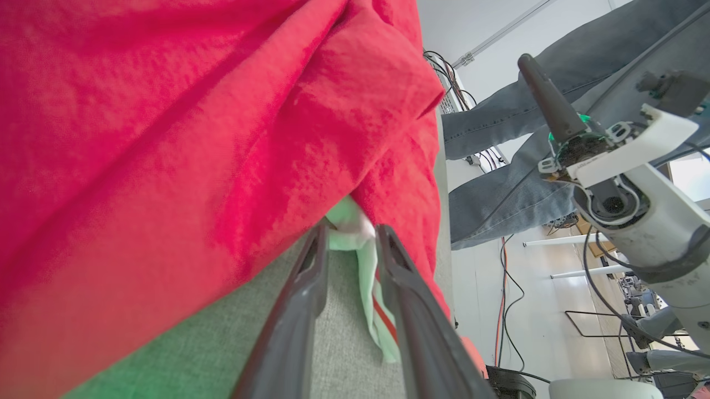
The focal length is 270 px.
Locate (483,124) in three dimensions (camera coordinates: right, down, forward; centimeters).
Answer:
(35.3, -18.1, 73.5)

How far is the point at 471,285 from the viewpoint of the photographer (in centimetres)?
107.7

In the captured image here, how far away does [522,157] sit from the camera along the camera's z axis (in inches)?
22.66

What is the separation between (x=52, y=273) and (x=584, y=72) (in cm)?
80.6

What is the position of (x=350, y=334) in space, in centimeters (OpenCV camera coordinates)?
(-0.2, 6.8, 12.8)

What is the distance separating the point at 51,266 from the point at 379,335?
0.413 ft

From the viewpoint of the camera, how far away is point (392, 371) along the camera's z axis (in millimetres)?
138

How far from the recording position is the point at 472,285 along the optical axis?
3.560 ft

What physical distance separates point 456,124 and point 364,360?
2.477 ft

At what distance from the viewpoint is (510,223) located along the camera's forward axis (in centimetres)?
59.4

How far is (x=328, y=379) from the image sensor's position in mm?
111

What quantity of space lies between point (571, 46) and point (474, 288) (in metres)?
0.877

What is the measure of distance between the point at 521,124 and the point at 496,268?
820 mm

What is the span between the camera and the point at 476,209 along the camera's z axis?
23.67 inches

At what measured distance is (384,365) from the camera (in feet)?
0.446

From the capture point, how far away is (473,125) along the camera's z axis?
0.748 m

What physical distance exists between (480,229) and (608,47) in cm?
45.3

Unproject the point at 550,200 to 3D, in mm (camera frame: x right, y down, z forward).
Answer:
(416, 20, 566)
